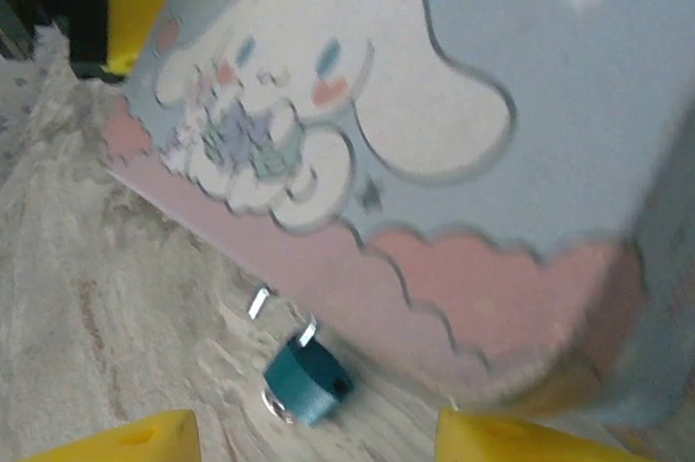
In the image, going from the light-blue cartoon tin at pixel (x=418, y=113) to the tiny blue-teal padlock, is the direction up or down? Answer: down
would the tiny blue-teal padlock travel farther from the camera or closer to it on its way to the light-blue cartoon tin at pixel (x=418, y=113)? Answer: closer
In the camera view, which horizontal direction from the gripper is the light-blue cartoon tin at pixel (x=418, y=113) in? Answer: right
